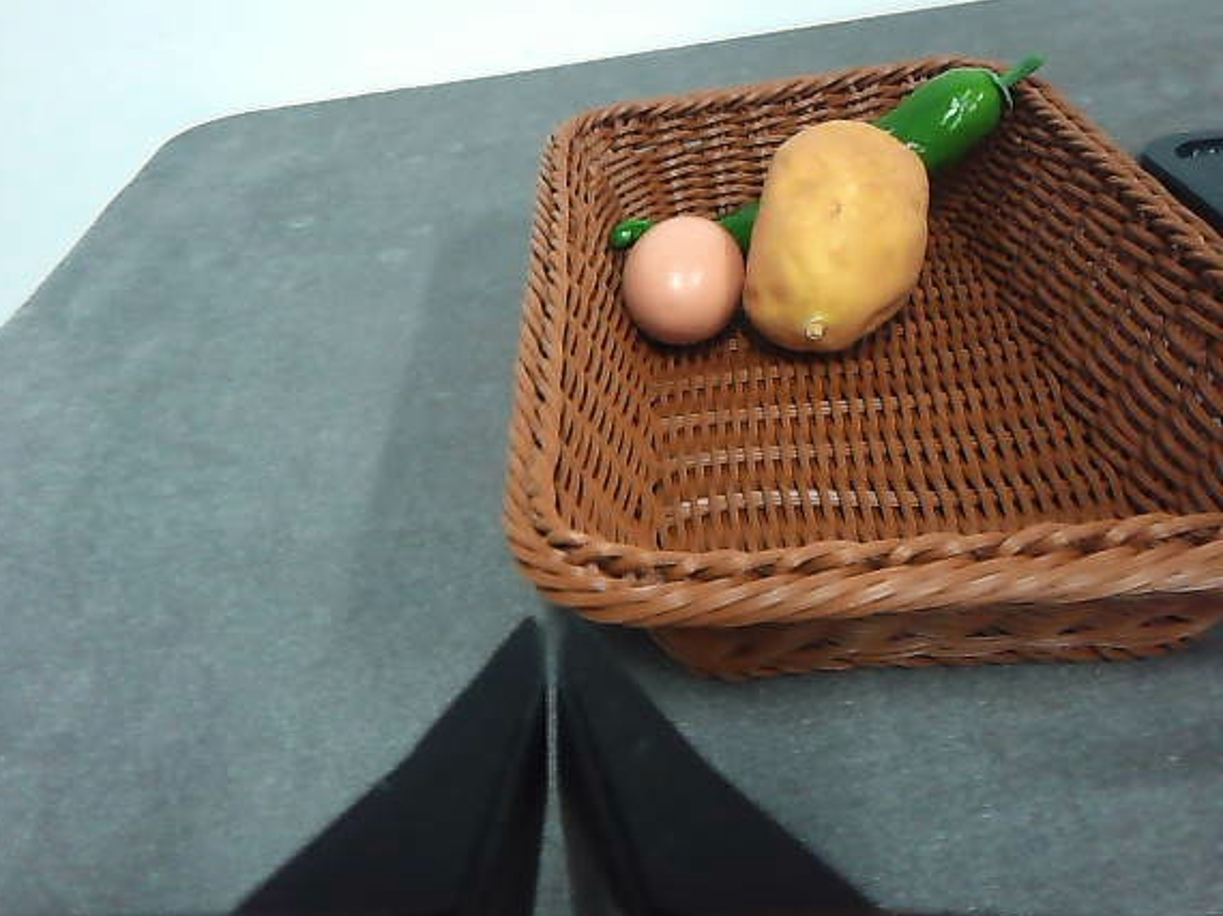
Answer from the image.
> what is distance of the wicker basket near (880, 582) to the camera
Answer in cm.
19.1
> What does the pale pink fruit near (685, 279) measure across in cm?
4.2
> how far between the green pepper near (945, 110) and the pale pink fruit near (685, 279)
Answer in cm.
13.0
